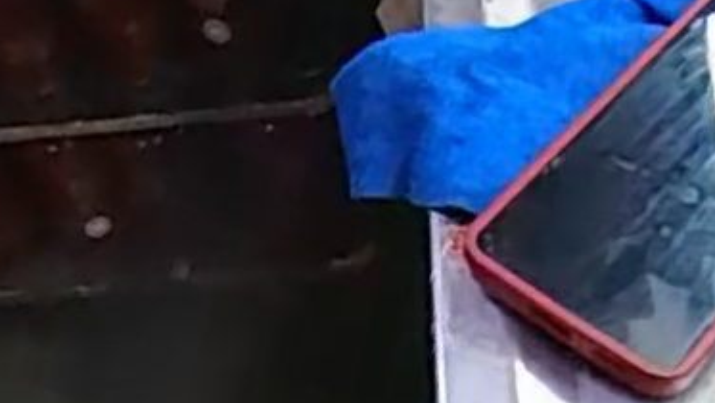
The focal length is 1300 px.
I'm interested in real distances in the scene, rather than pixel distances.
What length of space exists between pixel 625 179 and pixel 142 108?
790mm

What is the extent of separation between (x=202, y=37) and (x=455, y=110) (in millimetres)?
688

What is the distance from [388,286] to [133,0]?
350 millimetres

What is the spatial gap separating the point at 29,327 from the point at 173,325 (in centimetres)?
14.4

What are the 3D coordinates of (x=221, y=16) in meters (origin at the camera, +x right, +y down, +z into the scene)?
(-0.114, -0.155, 1.099)

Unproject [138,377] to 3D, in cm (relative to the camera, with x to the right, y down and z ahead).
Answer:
(-22.0, 17.7, 131.5)

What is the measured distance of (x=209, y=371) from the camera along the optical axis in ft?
4.287

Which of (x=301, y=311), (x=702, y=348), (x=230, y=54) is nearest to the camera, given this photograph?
(x=702, y=348)

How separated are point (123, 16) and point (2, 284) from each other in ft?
1.063

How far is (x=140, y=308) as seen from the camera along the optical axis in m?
1.283

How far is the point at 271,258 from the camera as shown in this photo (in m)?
1.237

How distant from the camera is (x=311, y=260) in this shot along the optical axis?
4.027 feet

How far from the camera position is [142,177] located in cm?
120.1

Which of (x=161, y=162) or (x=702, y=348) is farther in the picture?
(x=161, y=162)

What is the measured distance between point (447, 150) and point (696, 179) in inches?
3.38

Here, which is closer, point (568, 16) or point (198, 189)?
point (568, 16)

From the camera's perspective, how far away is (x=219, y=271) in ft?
4.116

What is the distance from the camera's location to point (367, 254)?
3.962 ft

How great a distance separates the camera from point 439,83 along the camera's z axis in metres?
0.459

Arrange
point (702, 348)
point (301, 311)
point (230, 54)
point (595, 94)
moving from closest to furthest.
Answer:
point (702, 348) → point (595, 94) → point (230, 54) → point (301, 311)

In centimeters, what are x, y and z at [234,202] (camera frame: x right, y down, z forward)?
(-11.4, 0.1, 120.9)

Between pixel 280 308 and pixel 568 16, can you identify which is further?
pixel 280 308

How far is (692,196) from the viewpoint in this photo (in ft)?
1.349
